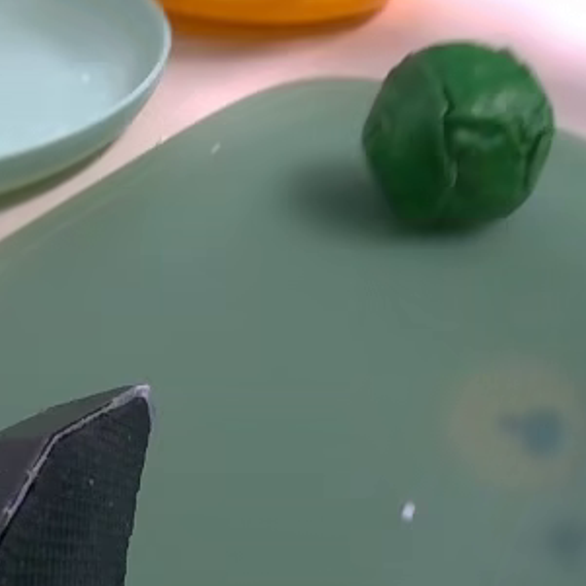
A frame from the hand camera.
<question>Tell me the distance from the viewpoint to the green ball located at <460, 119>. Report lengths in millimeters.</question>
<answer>That's 219 mm.</answer>
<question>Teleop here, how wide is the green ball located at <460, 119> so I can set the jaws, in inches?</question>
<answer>About 2.3 in, judging by the image.</answer>
